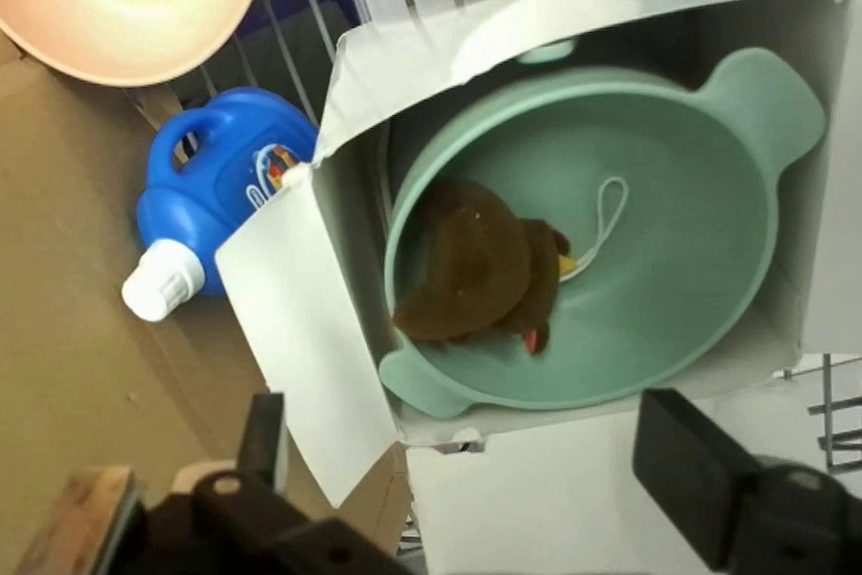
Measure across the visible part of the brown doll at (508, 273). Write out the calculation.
Real size ≈ 4.9 cm
Edge pixels: (422, 258), (558, 282)
Size in the image = √((558 − 422)² + (282 − 258)²) = 138 px
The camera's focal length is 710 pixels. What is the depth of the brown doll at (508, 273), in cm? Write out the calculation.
Distance = focal length × real size / size in the image = 710 × 4.9 / 138 = 25.2 cm
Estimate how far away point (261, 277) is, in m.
0.214
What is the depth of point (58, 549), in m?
0.100
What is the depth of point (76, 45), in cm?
28.5
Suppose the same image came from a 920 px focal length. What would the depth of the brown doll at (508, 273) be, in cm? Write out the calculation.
Distance = focal length × real size / size in the image = 920 × 4.9 / 138 = 32.7 cm
